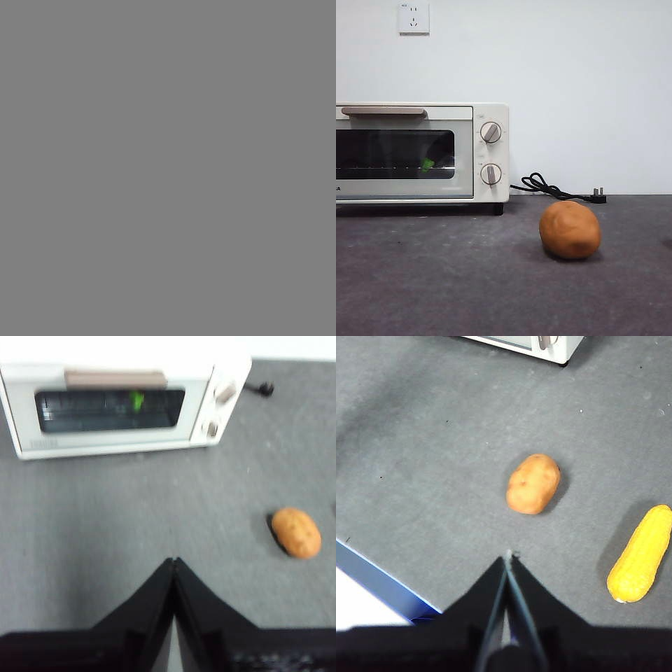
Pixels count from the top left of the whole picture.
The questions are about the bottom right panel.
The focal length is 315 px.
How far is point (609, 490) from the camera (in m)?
0.446
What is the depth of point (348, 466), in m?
0.534
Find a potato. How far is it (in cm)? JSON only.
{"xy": [532, 482], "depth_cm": 40.8}
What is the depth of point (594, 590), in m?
0.392
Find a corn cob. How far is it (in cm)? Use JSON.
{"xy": [642, 553], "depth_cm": 36.2}
